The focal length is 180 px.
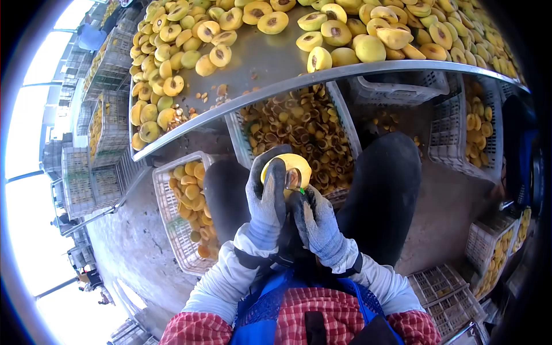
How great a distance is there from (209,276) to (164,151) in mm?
991

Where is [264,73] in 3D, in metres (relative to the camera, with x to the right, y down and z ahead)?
(-0.023, -0.240, 0.352)

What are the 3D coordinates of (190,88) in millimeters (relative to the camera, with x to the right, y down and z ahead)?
(-243, -261, 423)

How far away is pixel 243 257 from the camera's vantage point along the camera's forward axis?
0.273 m

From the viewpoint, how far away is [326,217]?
0.239m

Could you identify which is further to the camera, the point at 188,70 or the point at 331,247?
the point at 188,70

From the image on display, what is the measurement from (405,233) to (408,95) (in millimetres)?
492

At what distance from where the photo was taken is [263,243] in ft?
0.834

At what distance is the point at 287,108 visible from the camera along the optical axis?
51.8 centimetres

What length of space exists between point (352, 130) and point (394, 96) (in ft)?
0.906

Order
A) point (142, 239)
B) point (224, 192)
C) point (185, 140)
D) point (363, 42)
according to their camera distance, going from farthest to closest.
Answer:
point (142, 239) > point (185, 140) > point (224, 192) > point (363, 42)

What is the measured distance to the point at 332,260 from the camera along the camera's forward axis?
0.796ft

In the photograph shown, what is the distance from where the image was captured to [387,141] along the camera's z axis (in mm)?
253

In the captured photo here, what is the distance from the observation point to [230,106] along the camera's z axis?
0.327m

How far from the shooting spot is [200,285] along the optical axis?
273mm

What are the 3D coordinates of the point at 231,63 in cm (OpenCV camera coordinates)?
(-11.2, -30.1, 38.1)

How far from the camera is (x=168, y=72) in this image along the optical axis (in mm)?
394

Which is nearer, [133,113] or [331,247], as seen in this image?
[331,247]

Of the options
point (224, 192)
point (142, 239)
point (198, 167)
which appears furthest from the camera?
point (142, 239)

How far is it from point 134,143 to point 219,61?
1.231ft

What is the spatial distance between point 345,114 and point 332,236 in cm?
33.3

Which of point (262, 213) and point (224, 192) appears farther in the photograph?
point (224, 192)

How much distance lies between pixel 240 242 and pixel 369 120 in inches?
26.62
